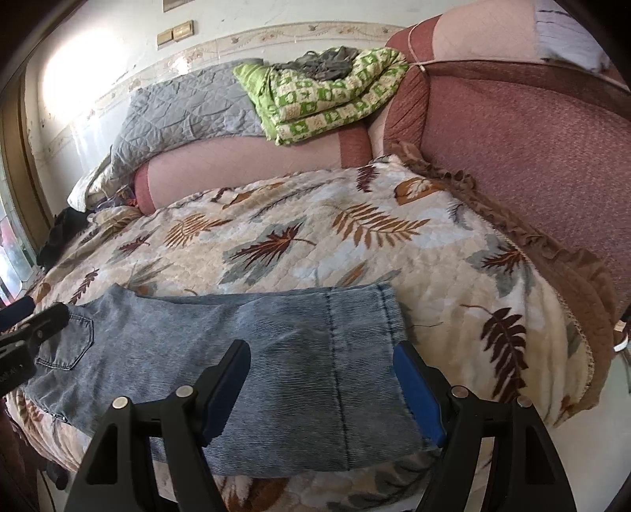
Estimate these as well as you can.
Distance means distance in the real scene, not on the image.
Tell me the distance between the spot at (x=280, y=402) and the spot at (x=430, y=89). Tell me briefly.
Around 84.7cm.
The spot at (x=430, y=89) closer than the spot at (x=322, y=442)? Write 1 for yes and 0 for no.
0
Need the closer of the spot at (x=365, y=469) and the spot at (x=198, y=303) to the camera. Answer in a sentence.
The spot at (x=365, y=469) is closer to the camera.
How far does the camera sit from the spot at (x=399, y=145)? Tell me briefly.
Approximately 59.2cm.
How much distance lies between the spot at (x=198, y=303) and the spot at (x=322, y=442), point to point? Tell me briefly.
~22.3cm
